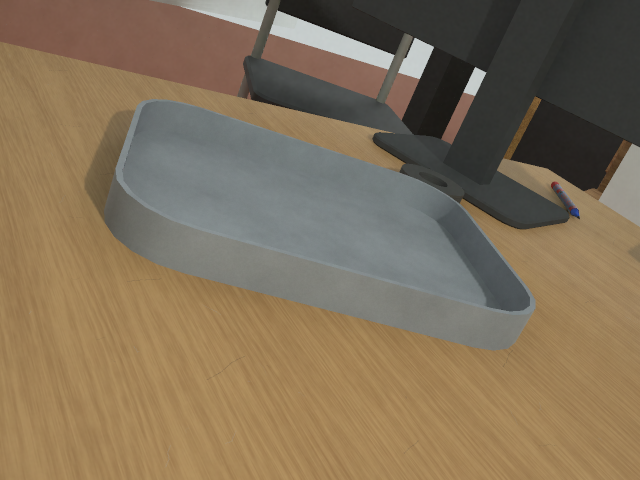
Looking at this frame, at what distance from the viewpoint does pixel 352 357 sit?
1.215 ft

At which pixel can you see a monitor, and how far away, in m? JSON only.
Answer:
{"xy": [520, 67], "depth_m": 0.745}

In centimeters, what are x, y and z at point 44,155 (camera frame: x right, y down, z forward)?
(-18.1, -5.6, 44.8)

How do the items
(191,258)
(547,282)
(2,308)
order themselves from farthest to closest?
1. (547,282)
2. (191,258)
3. (2,308)

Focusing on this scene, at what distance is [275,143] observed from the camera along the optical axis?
59.5 centimetres

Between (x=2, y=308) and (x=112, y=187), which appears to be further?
(x=112, y=187)

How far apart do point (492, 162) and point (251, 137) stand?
1.042 ft

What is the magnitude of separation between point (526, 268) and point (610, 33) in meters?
0.28

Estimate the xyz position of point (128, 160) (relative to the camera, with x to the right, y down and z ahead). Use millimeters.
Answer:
(-136, -57, 485)

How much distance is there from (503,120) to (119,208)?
1.666 feet

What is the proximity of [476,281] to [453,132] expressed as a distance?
4.18 metres

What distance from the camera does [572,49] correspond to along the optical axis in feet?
2.41

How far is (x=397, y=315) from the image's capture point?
1.364 feet

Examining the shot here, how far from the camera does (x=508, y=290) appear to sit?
0.50m

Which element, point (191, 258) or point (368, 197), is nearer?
point (191, 258)

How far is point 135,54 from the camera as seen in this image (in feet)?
10.68

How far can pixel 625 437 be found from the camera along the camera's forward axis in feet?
1.33

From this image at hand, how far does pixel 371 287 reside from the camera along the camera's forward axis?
404 millimetres
